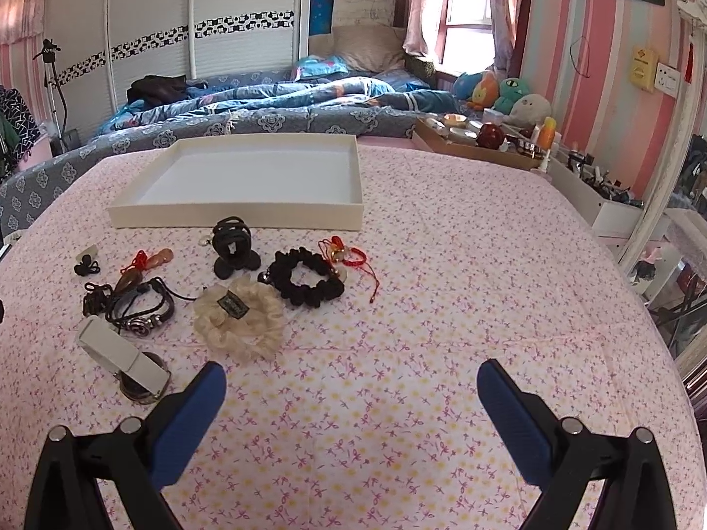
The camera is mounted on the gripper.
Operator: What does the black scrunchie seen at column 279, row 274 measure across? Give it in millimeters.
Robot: 65 mm
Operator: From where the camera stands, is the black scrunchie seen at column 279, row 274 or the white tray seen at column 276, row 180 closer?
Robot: The black scrunchie
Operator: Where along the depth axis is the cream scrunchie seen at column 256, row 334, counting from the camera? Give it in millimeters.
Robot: 223 mm
